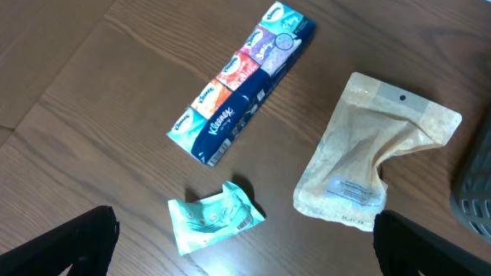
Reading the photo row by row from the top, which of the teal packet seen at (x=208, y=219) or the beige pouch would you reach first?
The beige pouch

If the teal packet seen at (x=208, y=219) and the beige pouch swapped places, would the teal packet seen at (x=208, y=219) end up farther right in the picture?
Yes

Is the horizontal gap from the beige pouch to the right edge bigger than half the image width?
No

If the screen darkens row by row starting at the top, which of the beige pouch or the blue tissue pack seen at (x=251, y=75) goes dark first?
The blue tissue pack

